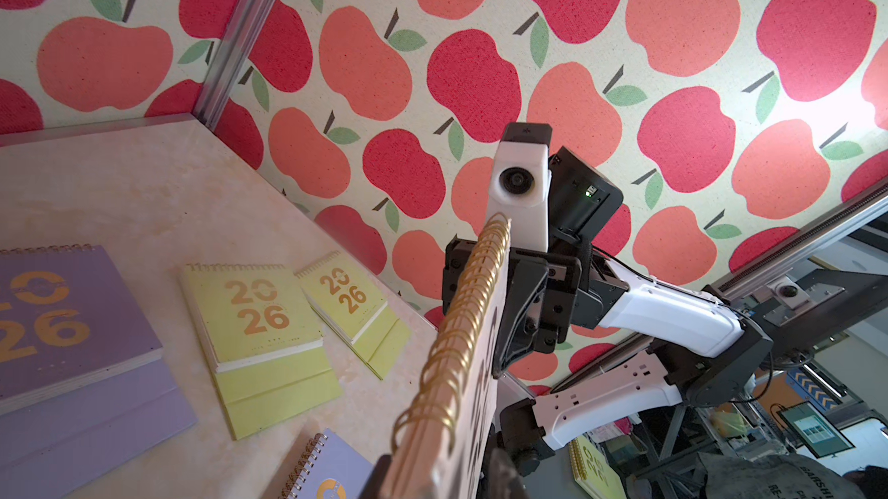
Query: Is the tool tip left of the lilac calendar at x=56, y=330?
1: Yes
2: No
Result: 2: No
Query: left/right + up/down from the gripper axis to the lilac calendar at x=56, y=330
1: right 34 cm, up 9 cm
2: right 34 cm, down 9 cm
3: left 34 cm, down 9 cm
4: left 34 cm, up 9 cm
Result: 3: left 34 cm, down 9 cm
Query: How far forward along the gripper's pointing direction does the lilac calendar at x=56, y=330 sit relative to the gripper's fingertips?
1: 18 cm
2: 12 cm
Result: 1: 18 cm
